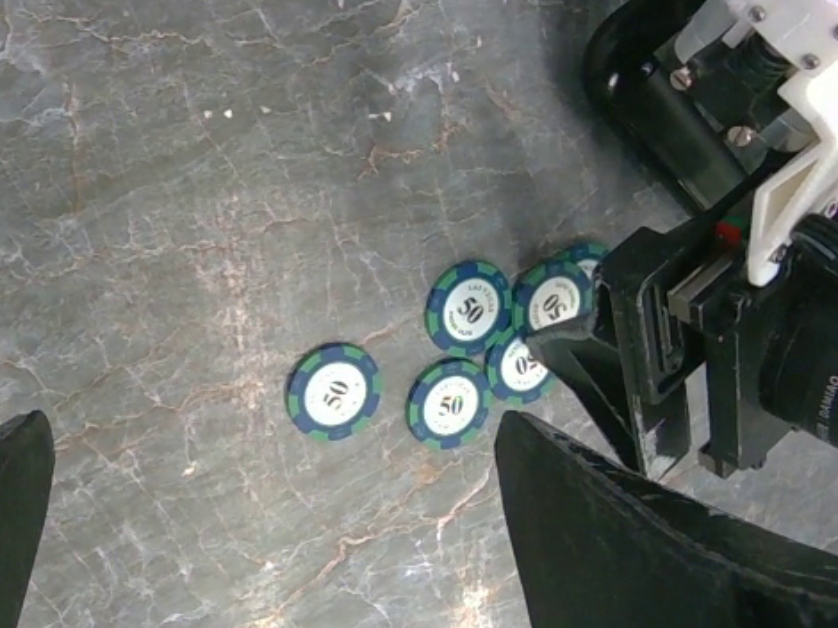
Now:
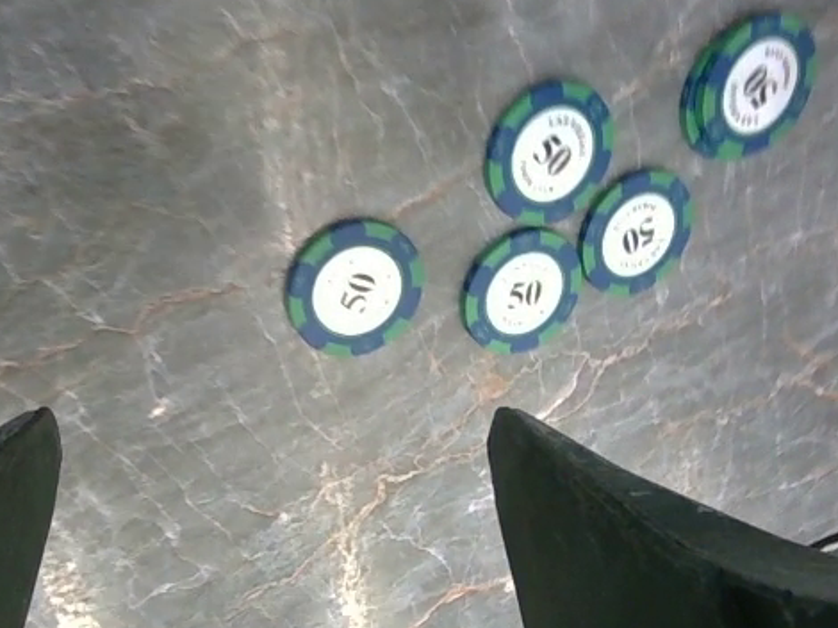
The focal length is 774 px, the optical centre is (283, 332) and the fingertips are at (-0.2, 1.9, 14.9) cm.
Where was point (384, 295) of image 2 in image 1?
[353, 398]
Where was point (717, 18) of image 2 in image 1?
[577, 228]
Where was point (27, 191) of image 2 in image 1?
[126, 307]
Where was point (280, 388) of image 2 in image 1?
[276, 461]
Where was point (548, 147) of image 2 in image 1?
[467, 304]
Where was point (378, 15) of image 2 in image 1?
[360, 212]
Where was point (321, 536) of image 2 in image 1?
[295, 584]
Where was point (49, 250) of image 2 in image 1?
[132, 347]
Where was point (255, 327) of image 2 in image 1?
[263, 414]
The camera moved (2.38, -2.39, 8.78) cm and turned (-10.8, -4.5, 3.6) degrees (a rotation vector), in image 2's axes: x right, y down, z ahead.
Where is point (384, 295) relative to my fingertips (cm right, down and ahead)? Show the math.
Match in image 1: (353, 398)
Lens distortion: small
Corrected for the turn = (353, 398) rotated by (10.8, 4.5, -3.6) degrees = (415, 245)
Parallax in y = 245 - 295 = -50 px
Pixels from centre = 245 - 332 = -87 px
Depth = (focal length * move down - pixels from centre * move ahead) / parallax = (774 * (-2.39) - (-87) * 8.78) / (-50) = (-1849.86 - (-763.86)) / (-50) = -1086 / (-50) = 21.7 cm
Right of the camera = (x - centre x) * depth / focal length = (384 - 283) * 21.7 / 774 = 2.8 cm
Down from the camera = (y - centre y) * depth / focal length = (295 - 332) * 21.7 / 774 = -1.0 cm
Offset = (right, down, depth) - fingertips = (2.8, -1.0, 21.7) - (-0.2, 1.9, 14.9) = (3.0, -2.9, 6.8) cm
Between the fingers? no
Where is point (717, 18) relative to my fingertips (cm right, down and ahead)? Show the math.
Match in image 1: (577, 228)
Lens distortion: small
Corrected for the turn = (577, 228) rotated by (10.8, 4.5, -3.6) degrees = (653, 45)
Parallax in x = 653 - 717 = -64 px
Pixels from centre = 653 - 283 = 370 px
Depth = (focal length * move right - pixels from centre * move ahead) / parallax = (774 * 2.38 - 370 * 8.78) / (-64) = (1842.12 - 3248.6) / (-64) = -1406.48 / (-64) = 22.0 cm
Right of the camera ≈ 12.5 cm
Down from the camera ≈ -9.0 cm
Offset = (right, down, depth) - fingertips = (12.5, -9.0, 22.0) - (-0.2, 1.9, 14.9) = (12.7, -10.9, 7.1) cm
Between the fingers? no
